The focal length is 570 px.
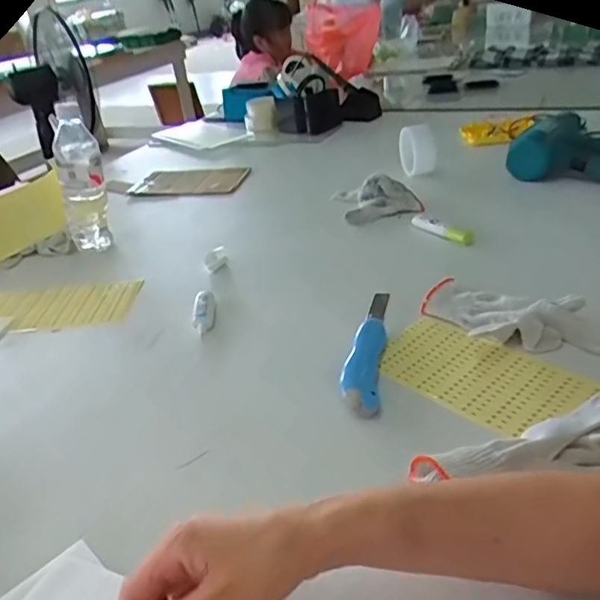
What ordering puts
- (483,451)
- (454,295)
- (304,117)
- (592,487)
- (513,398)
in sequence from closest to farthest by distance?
1. (592,487)
2. (483,451)
3. (513,398)
4. (454,295)
5. (304,117)

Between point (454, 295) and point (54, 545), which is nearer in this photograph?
point (54, 545)

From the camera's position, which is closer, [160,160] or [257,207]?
[257,207]

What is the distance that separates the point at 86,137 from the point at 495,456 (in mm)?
735

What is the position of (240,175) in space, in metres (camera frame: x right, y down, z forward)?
(-0.125, -0.263, 1.200)

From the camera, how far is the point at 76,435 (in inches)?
23.06

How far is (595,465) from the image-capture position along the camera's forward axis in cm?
43.3

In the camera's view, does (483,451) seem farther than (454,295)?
No

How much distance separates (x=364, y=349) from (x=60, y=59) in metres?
1.918

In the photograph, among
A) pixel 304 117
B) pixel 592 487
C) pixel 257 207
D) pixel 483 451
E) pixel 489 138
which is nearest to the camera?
pixel 592 487

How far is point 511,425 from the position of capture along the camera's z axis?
0.492m

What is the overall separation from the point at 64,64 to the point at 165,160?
0.805 meters

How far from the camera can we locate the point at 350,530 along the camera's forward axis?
32.1 cm

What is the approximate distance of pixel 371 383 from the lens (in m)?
0.542

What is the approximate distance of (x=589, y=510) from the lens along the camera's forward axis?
319 millimetres

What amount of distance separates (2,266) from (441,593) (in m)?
0.867

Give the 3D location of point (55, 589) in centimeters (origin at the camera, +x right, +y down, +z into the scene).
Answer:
(-16.6, 19.7, 38.6)

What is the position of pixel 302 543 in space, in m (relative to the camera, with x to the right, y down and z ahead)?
(0.001, 0.134, 0.312)

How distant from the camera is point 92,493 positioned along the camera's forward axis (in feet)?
1.876

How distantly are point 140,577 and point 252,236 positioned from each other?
818 mm

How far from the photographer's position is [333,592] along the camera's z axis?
0.353 metres

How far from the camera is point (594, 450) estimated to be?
436 millimetres

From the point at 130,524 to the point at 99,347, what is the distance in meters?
0.217
